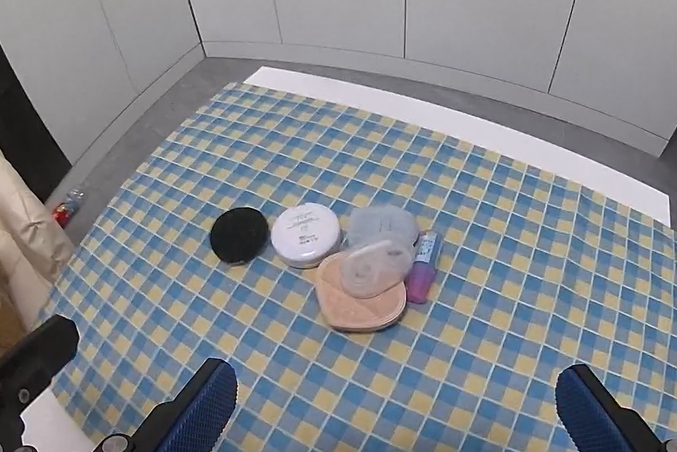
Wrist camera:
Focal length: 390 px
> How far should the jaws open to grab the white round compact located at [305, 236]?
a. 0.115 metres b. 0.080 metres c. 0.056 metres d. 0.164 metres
c
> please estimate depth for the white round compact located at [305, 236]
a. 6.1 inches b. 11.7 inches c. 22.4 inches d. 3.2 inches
b
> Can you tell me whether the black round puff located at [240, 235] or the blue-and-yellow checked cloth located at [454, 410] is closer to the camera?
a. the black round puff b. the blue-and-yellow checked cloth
b
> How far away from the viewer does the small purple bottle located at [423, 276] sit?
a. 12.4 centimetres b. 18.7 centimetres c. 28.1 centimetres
c
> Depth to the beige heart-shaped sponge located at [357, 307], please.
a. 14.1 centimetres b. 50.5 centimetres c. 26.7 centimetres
c
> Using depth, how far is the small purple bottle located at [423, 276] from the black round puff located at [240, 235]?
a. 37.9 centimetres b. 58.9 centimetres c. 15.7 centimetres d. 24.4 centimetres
c
